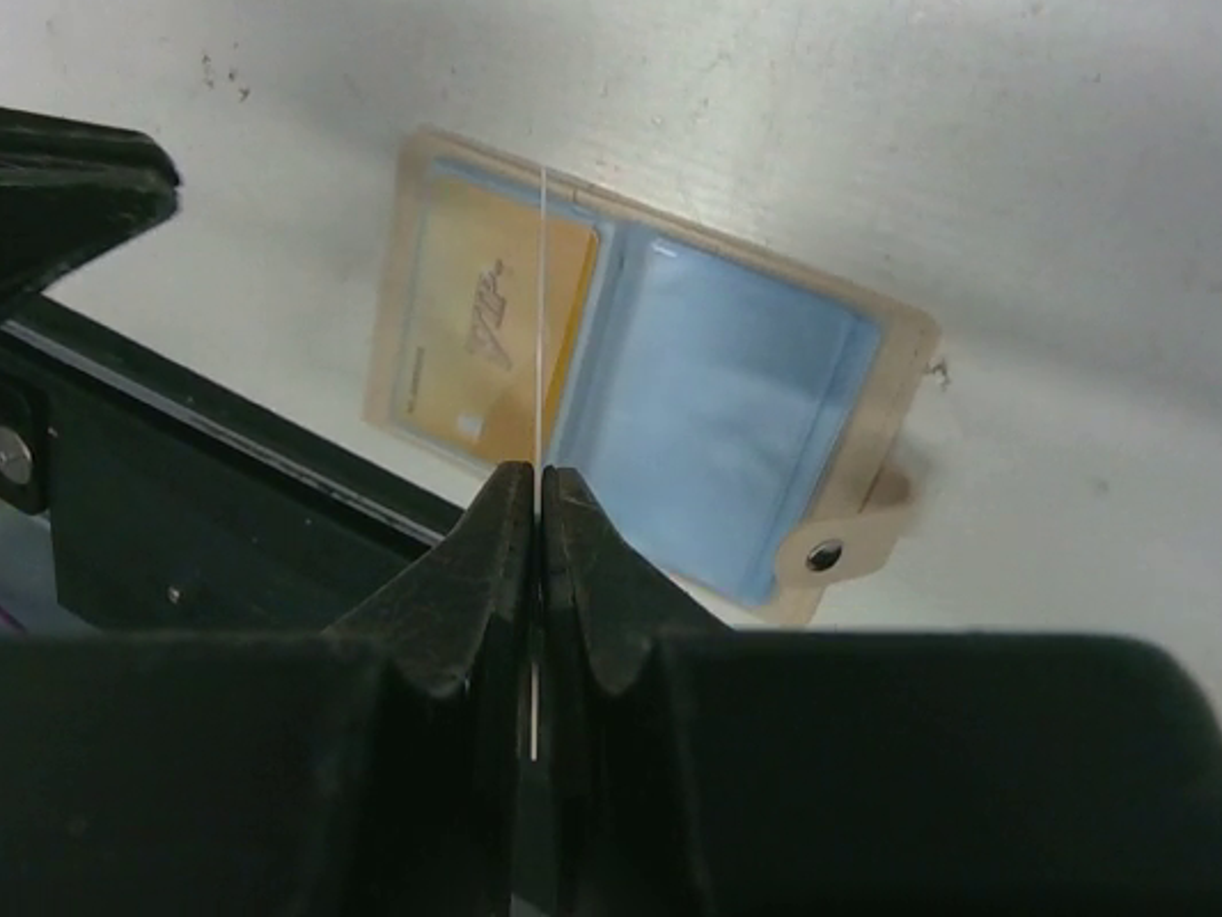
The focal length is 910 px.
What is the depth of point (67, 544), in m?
0.438
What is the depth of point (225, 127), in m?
0.306
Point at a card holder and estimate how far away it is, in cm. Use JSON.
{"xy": [730, 388], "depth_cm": 25.2}
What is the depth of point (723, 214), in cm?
23.6
